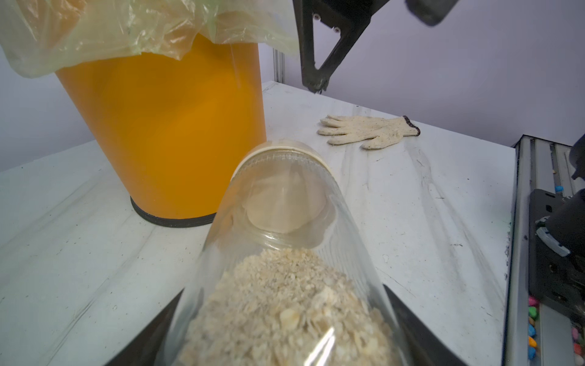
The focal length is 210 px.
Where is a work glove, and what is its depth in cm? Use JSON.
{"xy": [367, 130], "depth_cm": 46.6}
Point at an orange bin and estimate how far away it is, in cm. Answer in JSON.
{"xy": [177, 133], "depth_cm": 20.7}
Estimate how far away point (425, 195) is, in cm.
32.2
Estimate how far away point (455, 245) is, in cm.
25.7
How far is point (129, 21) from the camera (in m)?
0.13
